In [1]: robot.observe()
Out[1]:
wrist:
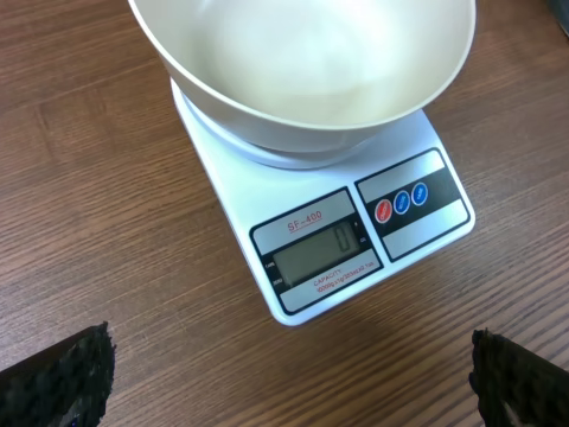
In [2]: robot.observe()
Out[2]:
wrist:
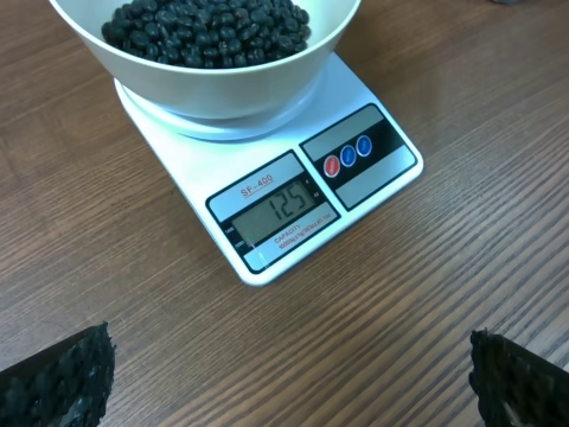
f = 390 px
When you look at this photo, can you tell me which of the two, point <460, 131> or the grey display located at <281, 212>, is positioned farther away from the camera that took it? Point <460, 131> is farther.
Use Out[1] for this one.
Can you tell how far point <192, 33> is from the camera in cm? It's roughly 22.1 cm from the lens.
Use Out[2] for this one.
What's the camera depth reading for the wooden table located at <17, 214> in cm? About 24.8 cm from the camera.
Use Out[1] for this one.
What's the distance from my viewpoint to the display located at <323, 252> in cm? Maybe 22.9 cm.
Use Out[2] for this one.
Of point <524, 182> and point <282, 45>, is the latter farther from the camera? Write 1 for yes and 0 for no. 0
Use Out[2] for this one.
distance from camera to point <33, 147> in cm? Roughly 26.6 cm.
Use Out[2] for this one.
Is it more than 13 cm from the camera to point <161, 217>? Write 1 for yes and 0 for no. 1
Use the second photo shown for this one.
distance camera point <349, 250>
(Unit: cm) Roughly 25.7 cm.
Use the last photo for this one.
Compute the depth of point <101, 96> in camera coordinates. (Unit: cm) About 28.4 cm from the camera.
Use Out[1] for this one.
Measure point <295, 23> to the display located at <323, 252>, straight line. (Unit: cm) 14.5 cm or so.
